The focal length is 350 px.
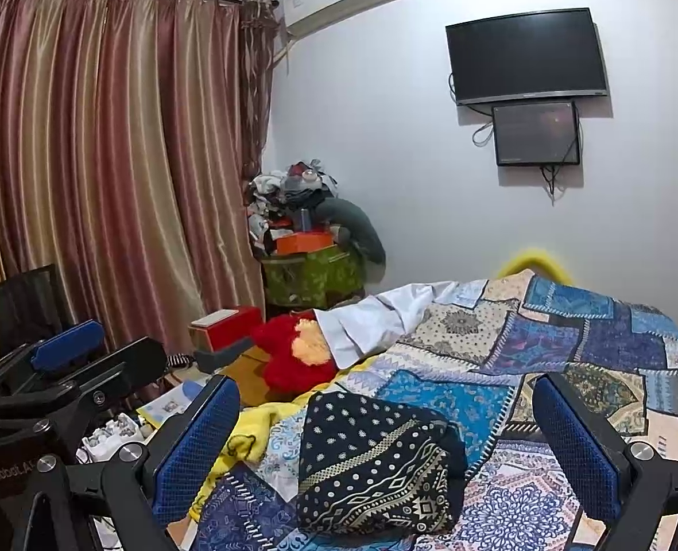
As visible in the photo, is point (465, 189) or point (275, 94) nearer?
point (465, 189)

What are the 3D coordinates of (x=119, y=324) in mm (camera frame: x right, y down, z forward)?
(-1152, 252, 1567)

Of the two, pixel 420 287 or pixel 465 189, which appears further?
pixel 465 189

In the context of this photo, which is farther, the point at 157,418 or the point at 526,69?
the point at 526,69

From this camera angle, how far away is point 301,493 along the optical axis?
0.42 meters

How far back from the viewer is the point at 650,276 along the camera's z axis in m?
1.16

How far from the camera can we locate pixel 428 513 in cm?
35.0

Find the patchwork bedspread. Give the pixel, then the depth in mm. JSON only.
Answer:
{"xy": [503, 511], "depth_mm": 332}

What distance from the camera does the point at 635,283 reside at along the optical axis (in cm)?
122.4

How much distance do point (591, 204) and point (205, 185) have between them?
2.07 meters

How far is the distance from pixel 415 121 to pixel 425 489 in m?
1.78

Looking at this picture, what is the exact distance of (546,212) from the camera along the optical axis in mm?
1444

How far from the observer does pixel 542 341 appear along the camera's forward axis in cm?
74.1

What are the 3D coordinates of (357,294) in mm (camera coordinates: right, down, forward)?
(113, 119, 2177)

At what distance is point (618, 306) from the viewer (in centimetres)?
71.6

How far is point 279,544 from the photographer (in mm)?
392

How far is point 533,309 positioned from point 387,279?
4.332ft

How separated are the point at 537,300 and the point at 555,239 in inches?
31.98
